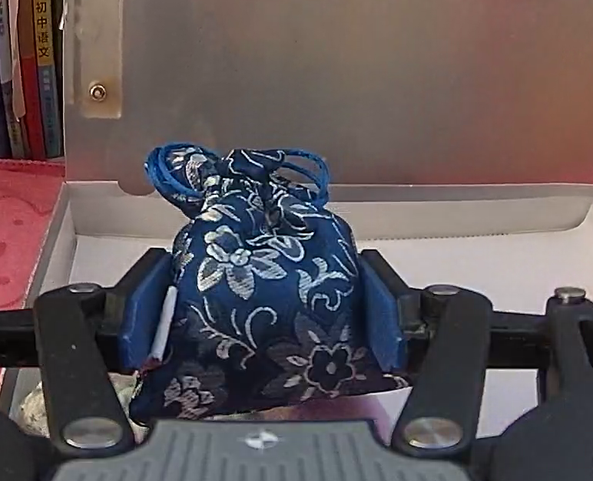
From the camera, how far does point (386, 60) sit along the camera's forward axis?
285mm

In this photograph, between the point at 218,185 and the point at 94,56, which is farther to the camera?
the point at 94,56

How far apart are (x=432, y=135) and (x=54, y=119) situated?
0.214 metres

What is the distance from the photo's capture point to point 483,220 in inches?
12.13

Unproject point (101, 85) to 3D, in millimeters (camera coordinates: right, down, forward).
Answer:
(-96, -74, 262)

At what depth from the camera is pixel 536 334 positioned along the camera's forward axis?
0.319 feet

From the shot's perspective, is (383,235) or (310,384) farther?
(383,235)

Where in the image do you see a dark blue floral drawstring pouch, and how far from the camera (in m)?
(266, 253), 0.139 m

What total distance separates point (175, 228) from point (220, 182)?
0.128 meters

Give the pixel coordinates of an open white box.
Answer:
(52,253)

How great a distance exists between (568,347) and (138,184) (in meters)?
0.237

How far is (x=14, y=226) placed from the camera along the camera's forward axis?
27.8 cm

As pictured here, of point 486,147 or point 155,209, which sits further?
point 486,147

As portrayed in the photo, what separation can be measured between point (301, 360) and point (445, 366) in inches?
2.15

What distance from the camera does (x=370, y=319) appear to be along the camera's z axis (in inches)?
5.04

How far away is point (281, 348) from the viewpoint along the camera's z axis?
130 millimetres

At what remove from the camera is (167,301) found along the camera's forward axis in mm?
127

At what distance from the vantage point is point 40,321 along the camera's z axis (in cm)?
8.8

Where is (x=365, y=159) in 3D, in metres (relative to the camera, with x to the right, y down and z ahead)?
(0.037, -0.044, 0.308)
